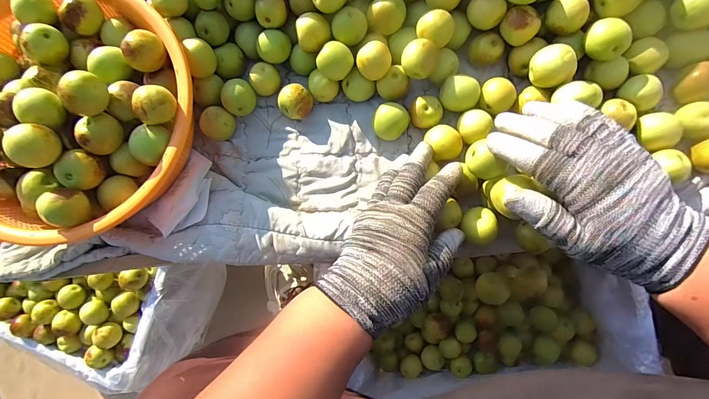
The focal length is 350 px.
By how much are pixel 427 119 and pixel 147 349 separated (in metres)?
0.566

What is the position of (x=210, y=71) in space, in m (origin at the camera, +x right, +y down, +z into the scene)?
(-0.158, -0.140, 0.384)

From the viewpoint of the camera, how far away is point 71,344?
22.81 inches

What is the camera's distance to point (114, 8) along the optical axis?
36.9cm

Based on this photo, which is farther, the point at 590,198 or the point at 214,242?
the point at 214,242

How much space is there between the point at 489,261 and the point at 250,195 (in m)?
0.408

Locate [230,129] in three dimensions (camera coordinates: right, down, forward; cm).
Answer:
(-14.1, -7.9, 39.7)

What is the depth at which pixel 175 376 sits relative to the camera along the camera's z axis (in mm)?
341

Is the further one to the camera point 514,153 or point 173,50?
point 173,50

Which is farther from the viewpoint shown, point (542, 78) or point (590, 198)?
point (542, 78)

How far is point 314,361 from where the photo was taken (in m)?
0.249

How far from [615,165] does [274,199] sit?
0.305 m

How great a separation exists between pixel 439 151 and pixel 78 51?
389 mm

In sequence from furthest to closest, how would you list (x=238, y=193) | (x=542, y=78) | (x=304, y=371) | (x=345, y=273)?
(x=238, y=193) → (x=542, y=78) → (x=345, y=273) → (x=304, y=371)

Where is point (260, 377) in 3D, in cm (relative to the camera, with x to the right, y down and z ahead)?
(-6.6, 12.5, 24.7)

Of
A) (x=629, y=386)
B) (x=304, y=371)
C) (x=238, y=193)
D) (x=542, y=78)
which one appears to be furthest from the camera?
(x=238, y=193)

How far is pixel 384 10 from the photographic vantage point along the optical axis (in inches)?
14.14

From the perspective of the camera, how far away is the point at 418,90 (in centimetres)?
40.0

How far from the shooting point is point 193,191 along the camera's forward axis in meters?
0.380

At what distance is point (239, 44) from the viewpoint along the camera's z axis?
0.399 metres

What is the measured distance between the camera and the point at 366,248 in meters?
0.297

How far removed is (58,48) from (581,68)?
53.0 centimetres

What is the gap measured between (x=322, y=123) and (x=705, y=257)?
1.108 ft
